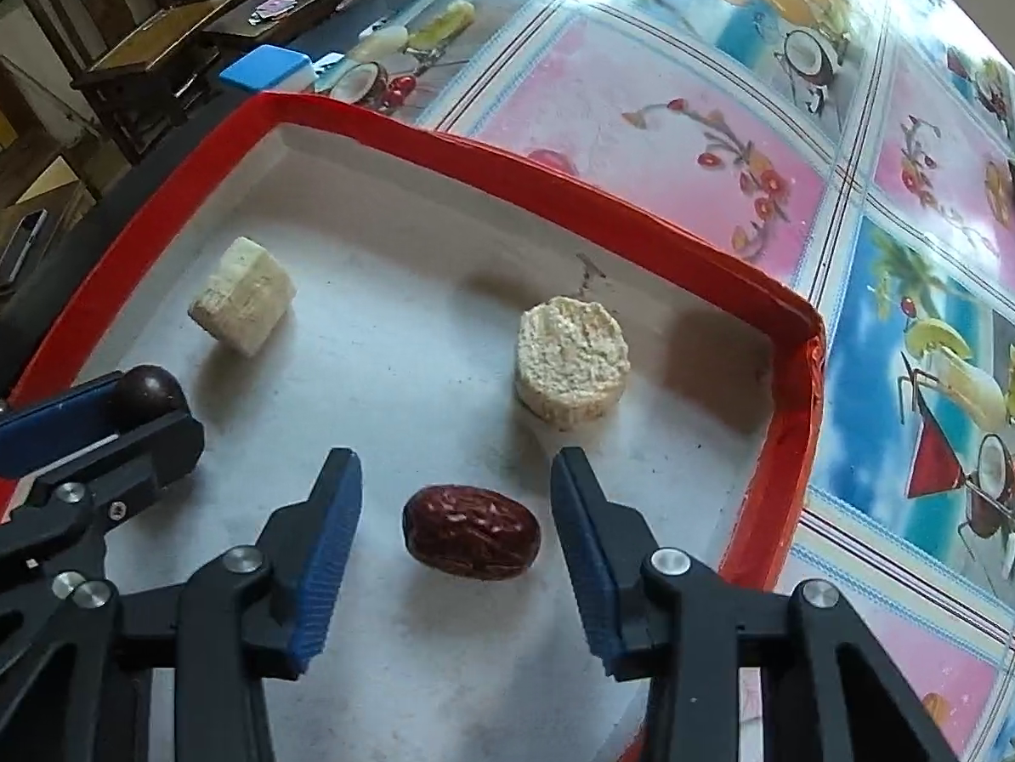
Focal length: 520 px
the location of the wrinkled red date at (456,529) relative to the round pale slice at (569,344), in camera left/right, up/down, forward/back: 27 millimetres left, 40 millimetres down and 17 millimetres back
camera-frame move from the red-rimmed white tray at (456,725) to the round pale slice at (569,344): 27 millimetres right, 94 millimetres up and 22 millimetres forward
